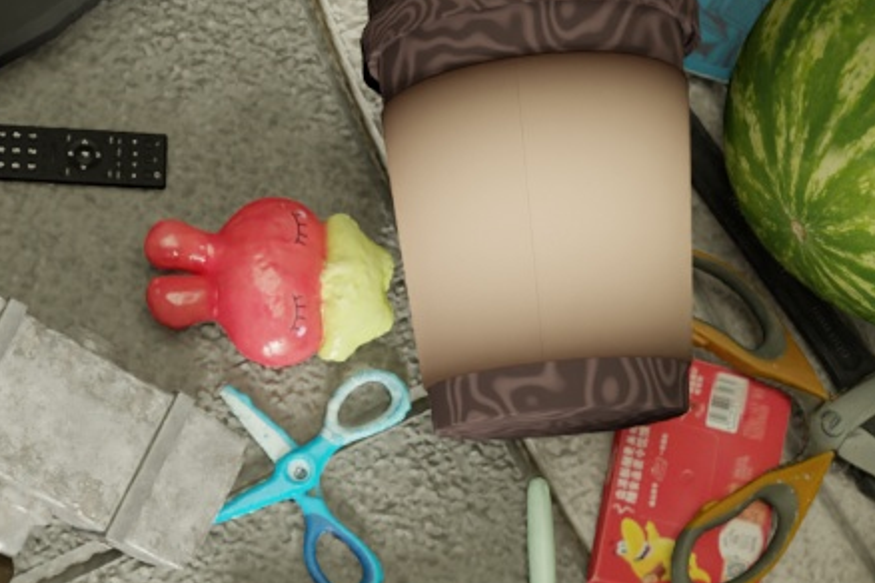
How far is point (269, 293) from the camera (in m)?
0.934
